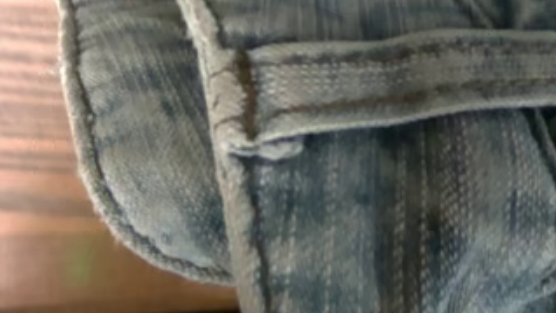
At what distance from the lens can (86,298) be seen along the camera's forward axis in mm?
317

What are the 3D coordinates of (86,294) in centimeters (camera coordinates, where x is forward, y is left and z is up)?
(31.4, 9.7, -7.0)

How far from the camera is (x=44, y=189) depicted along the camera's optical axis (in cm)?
25.1

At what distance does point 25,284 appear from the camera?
300 millimetres

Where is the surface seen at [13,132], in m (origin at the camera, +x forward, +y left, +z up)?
(0.225, 0.098, 0.010)

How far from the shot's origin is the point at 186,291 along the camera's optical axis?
32.1cm

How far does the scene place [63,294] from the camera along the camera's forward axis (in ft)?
1.020

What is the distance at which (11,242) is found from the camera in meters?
0.274

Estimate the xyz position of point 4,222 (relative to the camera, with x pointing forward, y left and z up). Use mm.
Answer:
(264, 117, -28)

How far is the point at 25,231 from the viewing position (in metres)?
0.270

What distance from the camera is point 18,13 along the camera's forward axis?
187 millimetres

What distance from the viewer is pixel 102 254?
289mm
